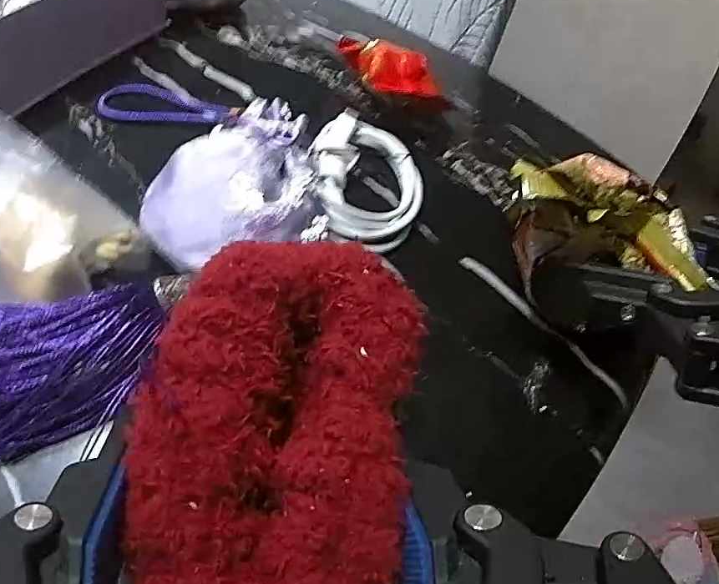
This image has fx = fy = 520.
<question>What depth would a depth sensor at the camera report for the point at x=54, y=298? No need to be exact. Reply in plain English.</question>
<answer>Maybe 130 millimeters.</answer>
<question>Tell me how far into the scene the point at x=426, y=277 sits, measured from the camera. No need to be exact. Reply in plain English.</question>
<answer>The camera is 197 millimeters from the point at x=426, y=277.</answer>
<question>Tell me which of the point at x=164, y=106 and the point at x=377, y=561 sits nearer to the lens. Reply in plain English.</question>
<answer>The point at x=377, y=561.</answer>
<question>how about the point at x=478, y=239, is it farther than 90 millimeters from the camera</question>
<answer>yes</answer>
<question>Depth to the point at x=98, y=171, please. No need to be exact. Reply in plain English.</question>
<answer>About 197 millimeters from the camera.</answer>
